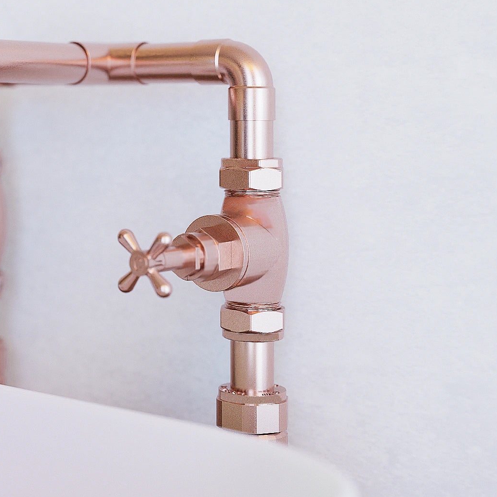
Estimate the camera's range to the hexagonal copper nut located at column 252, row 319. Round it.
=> 75 centimetres
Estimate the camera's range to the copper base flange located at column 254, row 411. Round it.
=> 75 centimetres
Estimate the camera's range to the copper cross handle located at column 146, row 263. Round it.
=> 70 centimetres
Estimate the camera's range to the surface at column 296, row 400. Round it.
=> 80 centimetres
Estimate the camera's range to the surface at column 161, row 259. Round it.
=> 71 centimetres
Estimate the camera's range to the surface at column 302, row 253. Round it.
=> 80 centimetres
